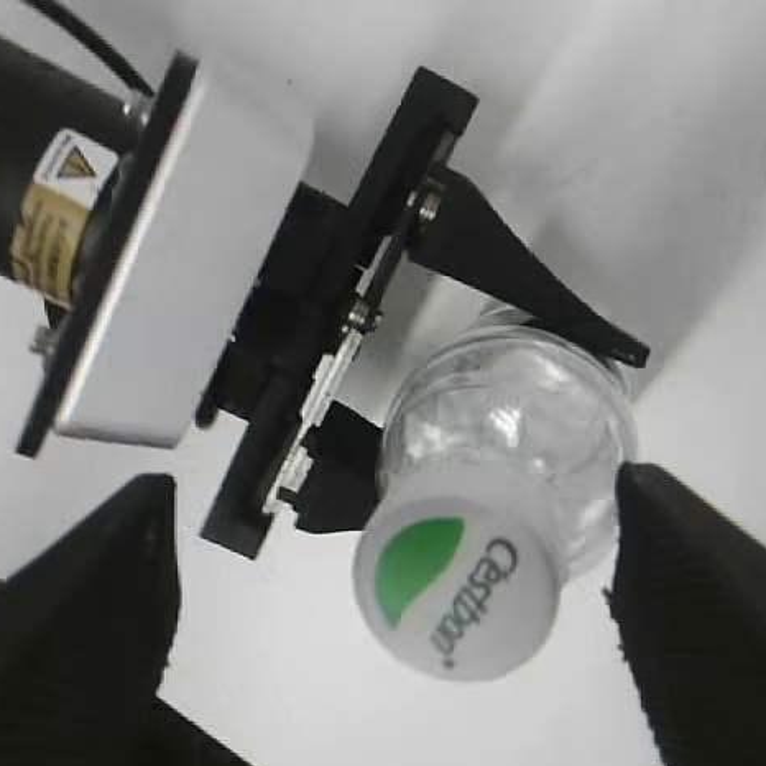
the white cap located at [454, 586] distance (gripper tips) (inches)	0.5
